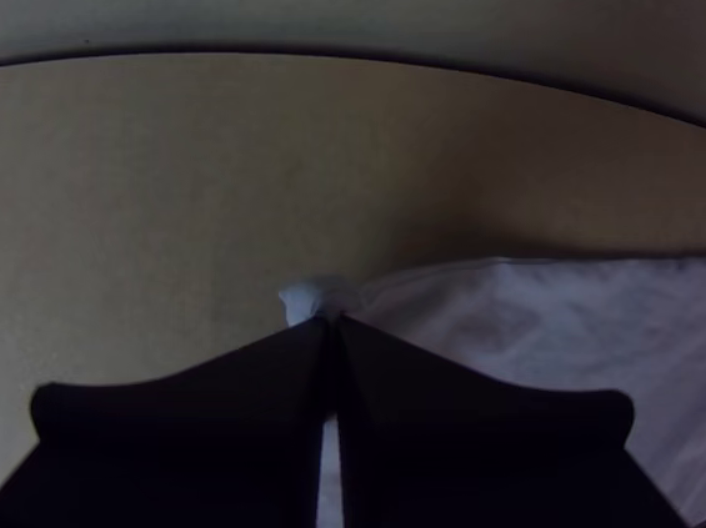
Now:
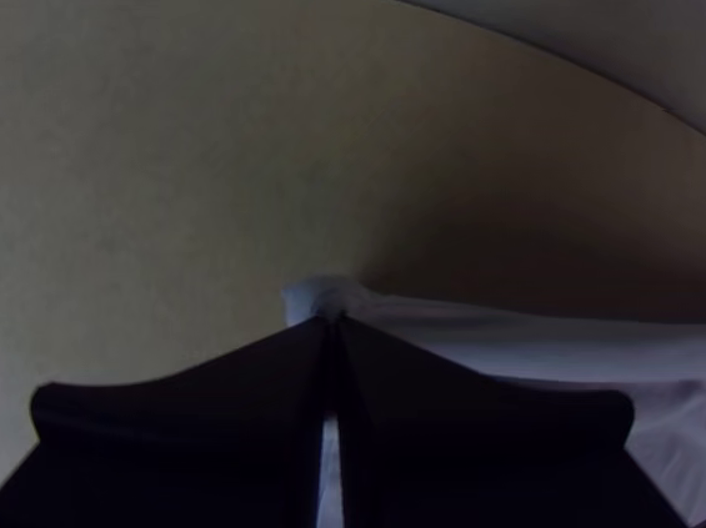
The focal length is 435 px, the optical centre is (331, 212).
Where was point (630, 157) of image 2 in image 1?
[645, 203]
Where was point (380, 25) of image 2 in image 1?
[291, 97]
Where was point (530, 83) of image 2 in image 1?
[500, 133]
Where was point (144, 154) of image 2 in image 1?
[53, 297]
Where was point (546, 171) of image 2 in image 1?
[522, 256]
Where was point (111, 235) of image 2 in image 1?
[39, 379]
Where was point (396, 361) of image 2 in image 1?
on the gripper
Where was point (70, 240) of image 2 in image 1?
[9, 382]
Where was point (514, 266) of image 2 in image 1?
hidden
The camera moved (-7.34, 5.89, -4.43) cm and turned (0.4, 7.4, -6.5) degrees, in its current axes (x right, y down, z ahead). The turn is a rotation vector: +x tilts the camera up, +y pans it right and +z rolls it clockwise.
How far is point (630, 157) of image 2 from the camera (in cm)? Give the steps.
Same point in image 1: (645, 203)
Lens distortion: too large to triangulate
Estimated depth ≈ 27.7 cm
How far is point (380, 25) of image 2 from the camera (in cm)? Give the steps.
Same point in image 1: (291, 97)
Lens distortion: too large to triangulate
Estimated depth ≈ 26.1 cm
